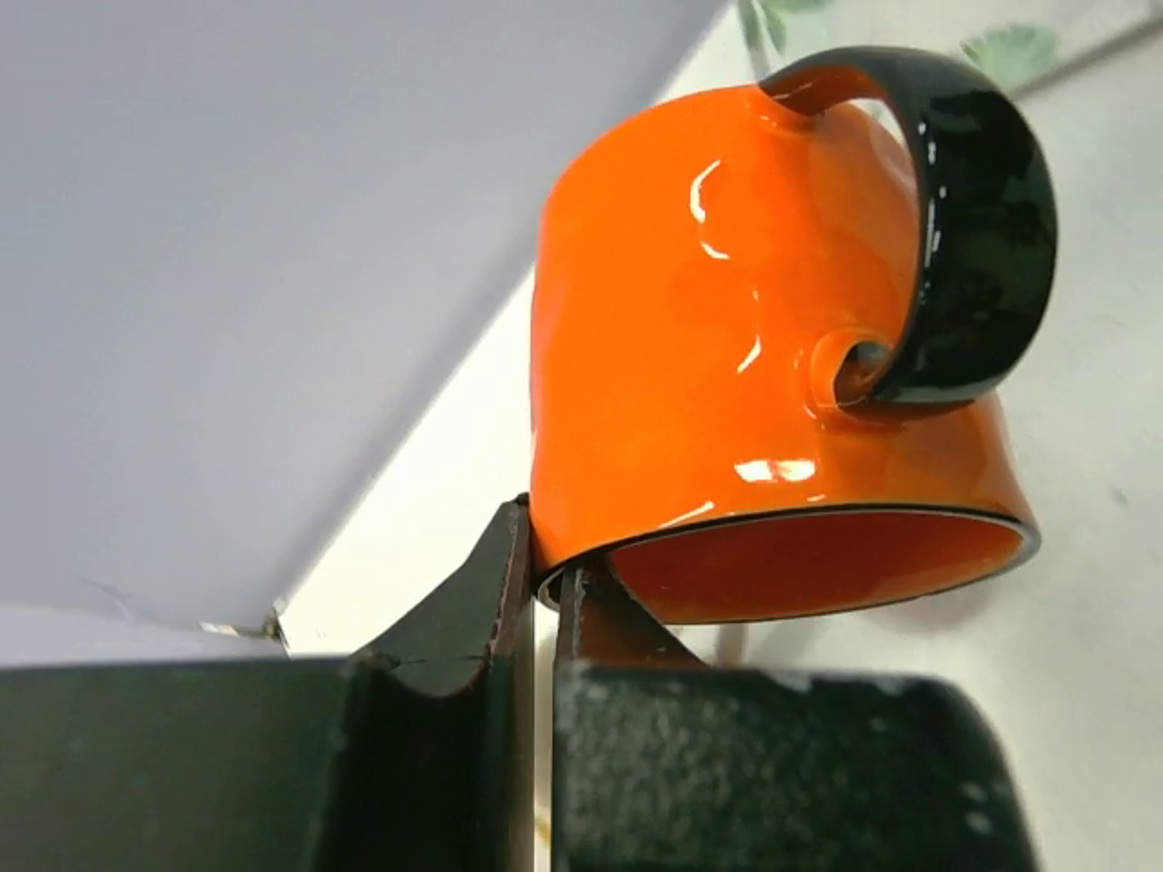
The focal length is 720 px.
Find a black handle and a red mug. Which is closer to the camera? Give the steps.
Black handle: at (984, 177), depth ≈ 7.0 cm
Red mug: at (789, 300), depth ≈ 9.8 cm
Depths: 7.0 < 9.8
Answer: black handle
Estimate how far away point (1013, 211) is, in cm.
7.0
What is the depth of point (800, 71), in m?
0.100
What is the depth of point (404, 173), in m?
0.566
